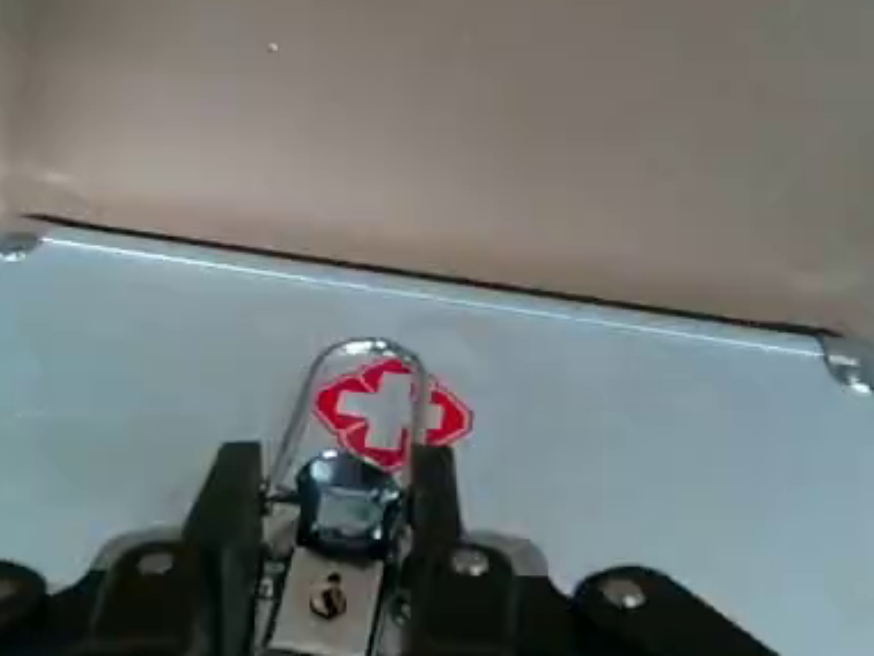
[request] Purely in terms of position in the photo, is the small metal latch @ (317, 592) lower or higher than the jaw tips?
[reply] lower
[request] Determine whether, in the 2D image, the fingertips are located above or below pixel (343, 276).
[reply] below
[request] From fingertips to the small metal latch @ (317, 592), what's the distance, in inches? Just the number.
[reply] 0.7
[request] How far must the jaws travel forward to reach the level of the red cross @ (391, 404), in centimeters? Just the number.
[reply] 3.6
